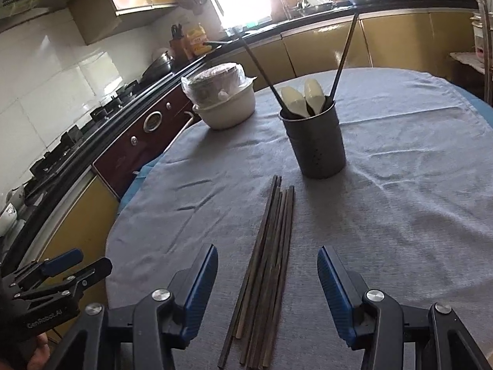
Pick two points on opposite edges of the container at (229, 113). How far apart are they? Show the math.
Physical size: about 15.2 cm
Edge pixels: (203, 120), (255, 97)
Size in pixels = sqrt((255 - 203)^2 + (120 - 97)^2) = 57 px
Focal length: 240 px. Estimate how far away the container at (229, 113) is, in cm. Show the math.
Distance from the camera = focal length * physical size / size in pixels = 240 * 15.2 / 57 = 64.0 cm
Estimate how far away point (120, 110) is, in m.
0.747
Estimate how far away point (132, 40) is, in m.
1.328
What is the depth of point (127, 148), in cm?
63.3
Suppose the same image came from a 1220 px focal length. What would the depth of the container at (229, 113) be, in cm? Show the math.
Distance from the camera = focal length * physical size / size in pixels = 1220 * 15.2 / 57 = 325.3 cm
